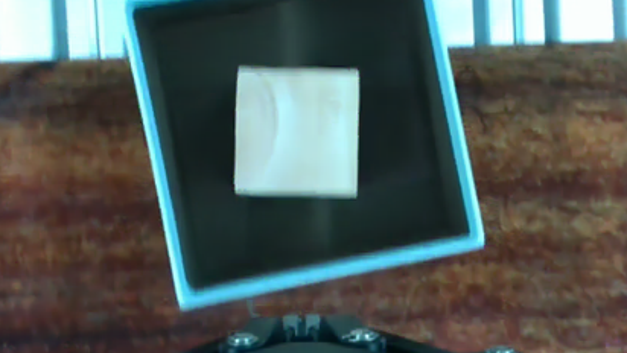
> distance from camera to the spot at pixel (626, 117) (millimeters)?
397 millimeters
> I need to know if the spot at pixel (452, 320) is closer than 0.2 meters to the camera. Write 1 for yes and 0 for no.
0
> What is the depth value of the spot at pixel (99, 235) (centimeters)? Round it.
39 centimeters
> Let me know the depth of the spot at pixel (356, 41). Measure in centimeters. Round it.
39 centimeters
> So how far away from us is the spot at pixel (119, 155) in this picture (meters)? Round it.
0.39 meters
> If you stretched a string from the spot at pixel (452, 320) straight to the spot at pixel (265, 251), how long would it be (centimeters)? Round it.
11 centimeters
